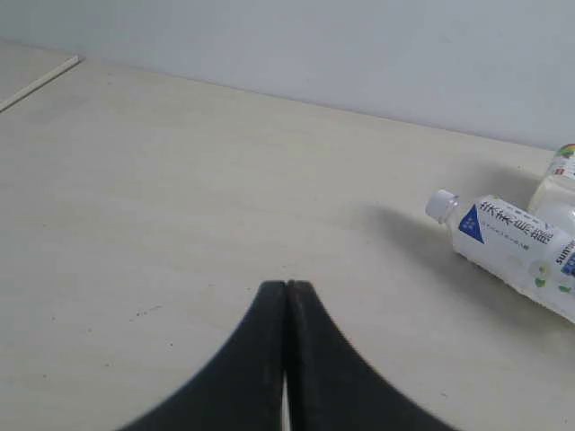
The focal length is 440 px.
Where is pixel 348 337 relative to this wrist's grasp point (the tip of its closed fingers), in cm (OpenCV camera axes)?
(4.5, 7.3, 21.0)

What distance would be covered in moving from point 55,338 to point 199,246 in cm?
12.8

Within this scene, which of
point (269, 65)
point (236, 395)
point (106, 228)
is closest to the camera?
point (236, 395)

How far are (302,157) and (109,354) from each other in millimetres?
317

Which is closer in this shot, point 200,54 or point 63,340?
point 63,340

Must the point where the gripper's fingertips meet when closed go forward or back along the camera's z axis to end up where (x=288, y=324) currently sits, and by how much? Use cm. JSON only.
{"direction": "back", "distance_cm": 2.4}

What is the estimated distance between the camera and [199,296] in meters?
0.34

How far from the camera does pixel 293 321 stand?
0.09 m

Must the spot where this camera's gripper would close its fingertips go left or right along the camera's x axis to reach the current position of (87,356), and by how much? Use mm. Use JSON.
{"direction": "left", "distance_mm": 129}

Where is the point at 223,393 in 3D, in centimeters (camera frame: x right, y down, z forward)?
(-0.9, 3.0, 6.7)

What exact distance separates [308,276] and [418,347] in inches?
3.96

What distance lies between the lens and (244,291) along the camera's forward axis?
350mm

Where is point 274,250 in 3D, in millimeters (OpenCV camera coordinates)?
(-10, 49, 393)

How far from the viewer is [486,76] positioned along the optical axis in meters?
0.62

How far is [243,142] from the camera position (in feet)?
1.78

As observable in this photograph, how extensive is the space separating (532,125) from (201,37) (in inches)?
19.51

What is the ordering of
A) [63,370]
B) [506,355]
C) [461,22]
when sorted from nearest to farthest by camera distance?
[63,370] < [506,355] < [461,22]

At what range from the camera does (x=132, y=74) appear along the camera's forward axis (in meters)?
0.66

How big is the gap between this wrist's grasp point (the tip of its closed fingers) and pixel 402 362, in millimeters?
233

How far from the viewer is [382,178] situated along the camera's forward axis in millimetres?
523

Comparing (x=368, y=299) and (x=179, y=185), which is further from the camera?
(x=179, y=185)

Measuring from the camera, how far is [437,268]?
0.41 m

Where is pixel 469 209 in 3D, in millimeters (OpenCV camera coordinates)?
(164, 13, 397)

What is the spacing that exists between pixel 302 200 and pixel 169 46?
13.58 inches

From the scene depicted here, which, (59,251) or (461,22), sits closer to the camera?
(59,251)

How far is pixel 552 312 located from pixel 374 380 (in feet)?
1.26

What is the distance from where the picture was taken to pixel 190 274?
0.36 m
